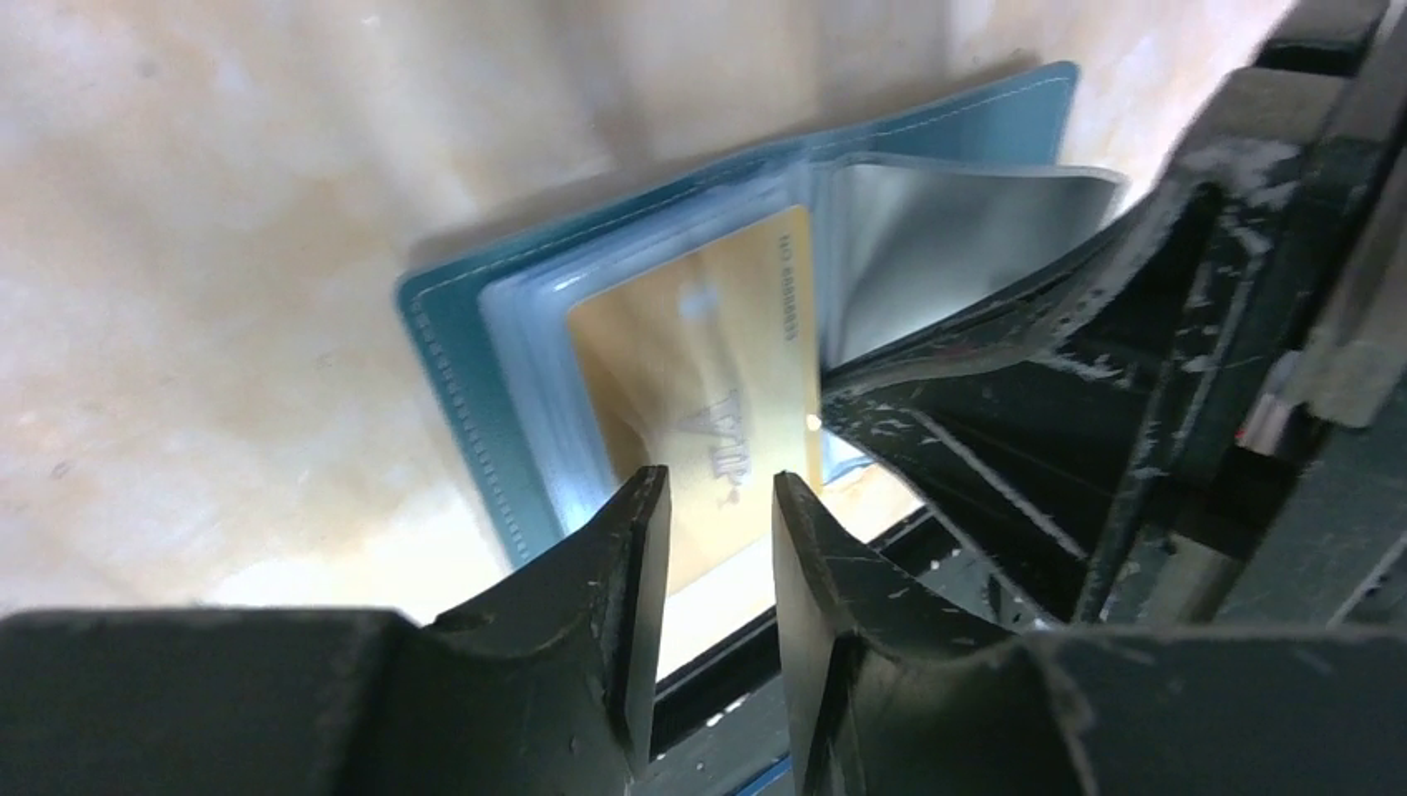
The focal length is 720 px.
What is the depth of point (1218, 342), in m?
0.084
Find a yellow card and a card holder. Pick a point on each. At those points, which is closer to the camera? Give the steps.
Yellow card: pixel (696, 335), depth ≈ 14.2 cm
Card holder: pixel (999, 125), depth ≈ 17.0 cm
Depths: 14.2 < 17.0
Answer: yellow card
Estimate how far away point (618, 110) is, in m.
0.126
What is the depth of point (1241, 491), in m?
0.097
